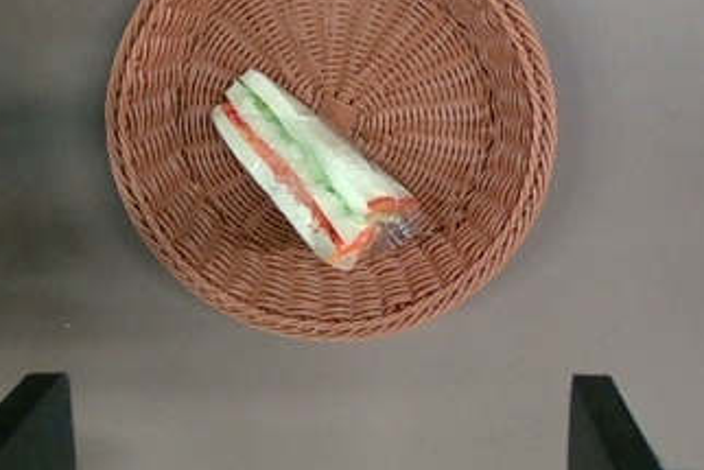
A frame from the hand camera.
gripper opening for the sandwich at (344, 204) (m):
0.06
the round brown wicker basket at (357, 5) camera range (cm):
57
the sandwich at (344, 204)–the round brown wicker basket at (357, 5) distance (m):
0.15
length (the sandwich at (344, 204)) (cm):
16
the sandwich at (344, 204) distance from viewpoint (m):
0.50
